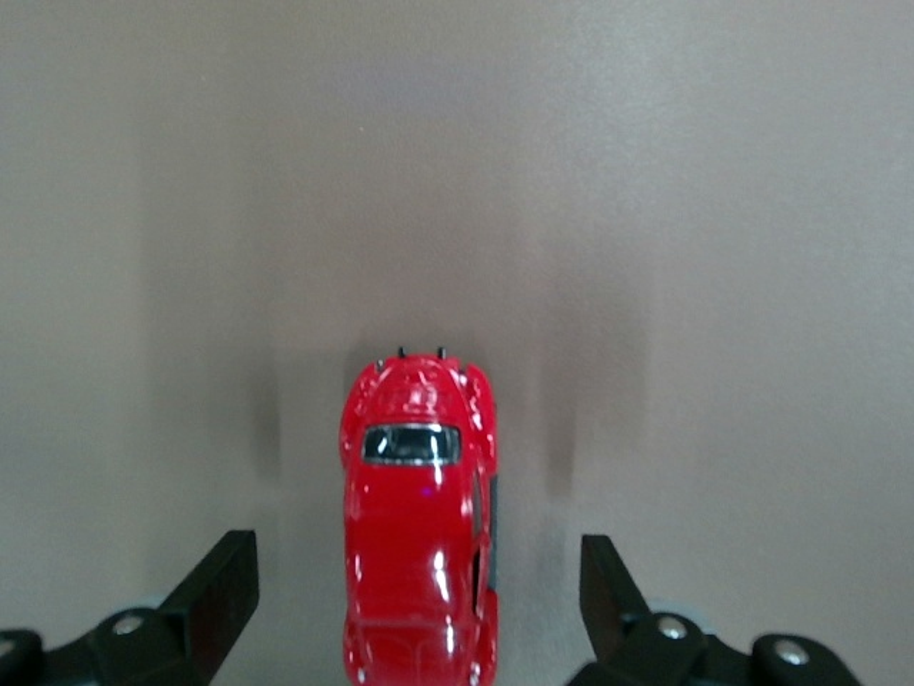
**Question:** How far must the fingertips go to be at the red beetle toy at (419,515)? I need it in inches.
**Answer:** It's 1.5 inches.

